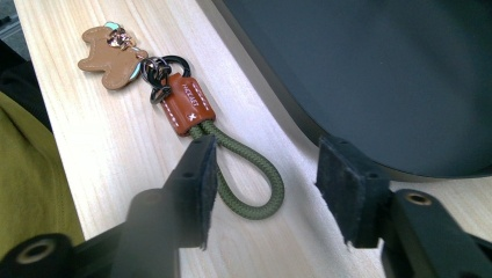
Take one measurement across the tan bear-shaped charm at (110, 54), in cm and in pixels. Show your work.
Real size ≈ 3.3 cm
Endpoints: (94, 71), (128, 36)
Apparent size = √((128 − 94)² + (71 − 36)²) = 49 px
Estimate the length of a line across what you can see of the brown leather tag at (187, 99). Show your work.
Real size ≈ 2.6 cm
Endpoints: (164, 113), (202, 92)
Apparent size = √((202 − 164)² + (113 − 92)²) = 43 px
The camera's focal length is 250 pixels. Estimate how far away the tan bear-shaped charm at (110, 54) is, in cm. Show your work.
Distance from the camera = focal length × real size ÷ apparent size = 250 × 3.3 ÷ 49 = 16.8 cm
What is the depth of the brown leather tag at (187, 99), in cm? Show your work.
Distance from the camera = focal length × real size ÷ apparent size = 250 × 2.6 ÷ 43 = 15.1 cm
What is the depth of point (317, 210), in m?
0.136
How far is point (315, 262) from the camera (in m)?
0.130
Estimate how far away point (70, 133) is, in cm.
16.3
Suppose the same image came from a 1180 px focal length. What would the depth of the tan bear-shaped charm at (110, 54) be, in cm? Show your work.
Distance from the camera = focal length × real size ÷ apparent size = 1180 × 3.3 ÷ 49 = 79.5 cm
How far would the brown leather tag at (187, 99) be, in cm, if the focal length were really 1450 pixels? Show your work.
Distance from the camera = focal length × real size ÷ apparent size = 1450 × 2.6 ÷ 43 = 87.7 cm
